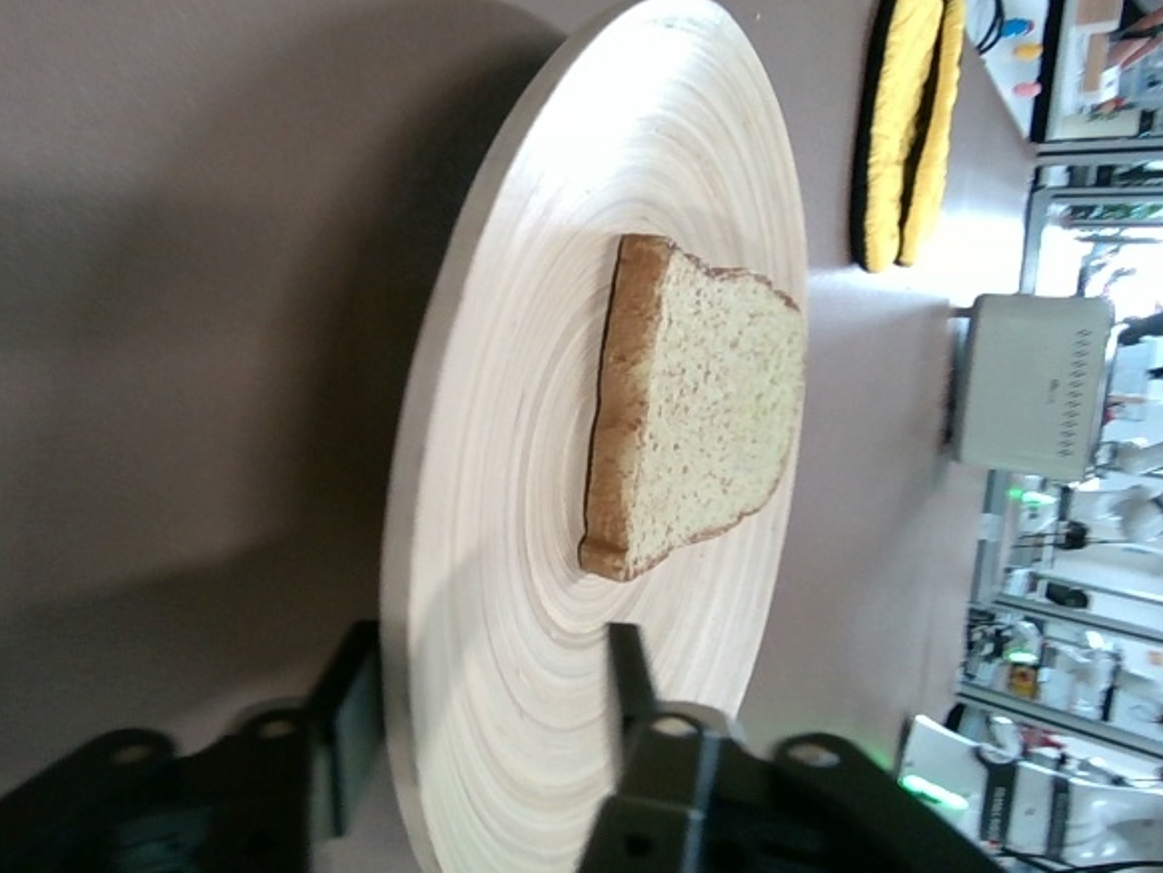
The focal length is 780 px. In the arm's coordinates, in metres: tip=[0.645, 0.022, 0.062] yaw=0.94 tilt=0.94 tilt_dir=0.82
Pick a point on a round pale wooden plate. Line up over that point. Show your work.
Round pale wooden plate: at (648, 128)
Where the gripper would land: (431, 668)
Gap right in the image ≈ 0.117 m
Gap up in the image ≈ 0.131 m
Image right, in the arm's axes = (cos(yaw), sin(yaw)) = (cos(0.94), sin(0.94)) = (0.590, 0.808)
Image up, in the arm's axes = (-sin(yaw), cos(yaw)) = (-0.808, 0.590)
Move = gap right × image right + gap up × image up = 0.117 × (0.590, 0.808) + 0.131 × (-0.808, 0.590) = (-0.037, 0.172) m
Target = tip + move = (0.645, 0.022) + (-0.037, 0.172) = (0.608, 0.194) m
Distance to move = √((-0.037)² + 0.172²) = 0.176 m
Lined up before moving (within 0.02 m)? 0.176 ≥ 0.02, so no
